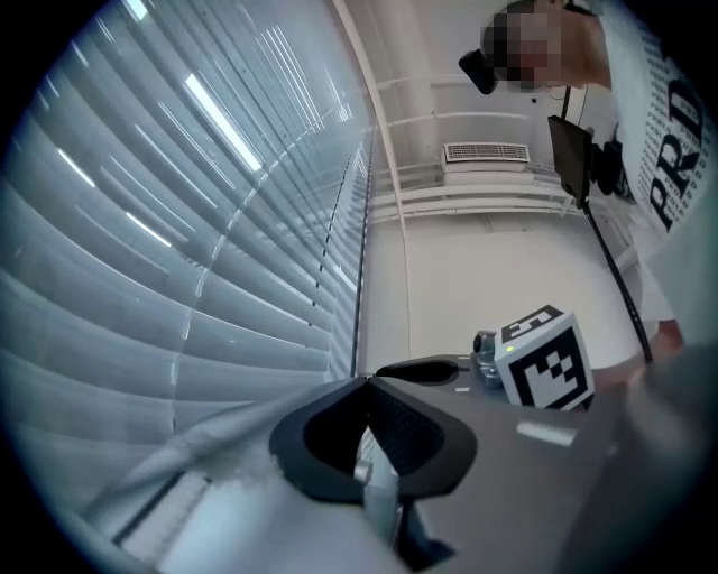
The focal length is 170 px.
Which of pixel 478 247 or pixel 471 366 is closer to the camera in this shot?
pixel 471 366

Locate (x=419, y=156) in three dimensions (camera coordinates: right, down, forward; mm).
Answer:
(689, -1604, 1689)

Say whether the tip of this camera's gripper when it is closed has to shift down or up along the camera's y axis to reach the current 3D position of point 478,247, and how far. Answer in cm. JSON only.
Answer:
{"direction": "up", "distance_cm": 51.5}

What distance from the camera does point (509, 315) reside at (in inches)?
50.45

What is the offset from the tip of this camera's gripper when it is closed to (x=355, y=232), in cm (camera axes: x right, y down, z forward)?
(-1.9, -13.7, 13.6)

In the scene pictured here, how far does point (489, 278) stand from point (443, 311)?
2.027 ft

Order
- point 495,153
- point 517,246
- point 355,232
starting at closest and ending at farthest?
point 355,232, point 495,153, point 517,246

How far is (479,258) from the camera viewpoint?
5.224 ft

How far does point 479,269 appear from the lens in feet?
5.058

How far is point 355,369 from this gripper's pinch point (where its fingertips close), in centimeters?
7.7

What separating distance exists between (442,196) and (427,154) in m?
0.645

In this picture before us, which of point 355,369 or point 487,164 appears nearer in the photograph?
point 355,369

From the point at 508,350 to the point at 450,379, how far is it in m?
0.068

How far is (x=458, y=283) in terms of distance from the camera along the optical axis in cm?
154.2

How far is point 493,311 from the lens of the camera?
1344 mm

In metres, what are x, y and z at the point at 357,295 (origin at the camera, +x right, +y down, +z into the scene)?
(-0.006, 0.009, 0.211)

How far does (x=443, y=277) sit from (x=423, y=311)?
16.51 inches

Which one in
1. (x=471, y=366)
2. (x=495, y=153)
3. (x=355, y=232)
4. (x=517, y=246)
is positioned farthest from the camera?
(x=517, y=246)

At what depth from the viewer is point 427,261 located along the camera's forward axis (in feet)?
5.648

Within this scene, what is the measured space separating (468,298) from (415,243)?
0.834 m

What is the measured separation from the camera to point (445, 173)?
56.16 inches

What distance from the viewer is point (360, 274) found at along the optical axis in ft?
0.735

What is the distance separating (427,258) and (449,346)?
3.050 ft

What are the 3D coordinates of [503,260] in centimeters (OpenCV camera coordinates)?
(151.9, -30.0, 150.5)

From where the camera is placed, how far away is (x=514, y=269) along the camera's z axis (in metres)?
1.430

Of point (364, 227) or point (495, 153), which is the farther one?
point (495, 153)
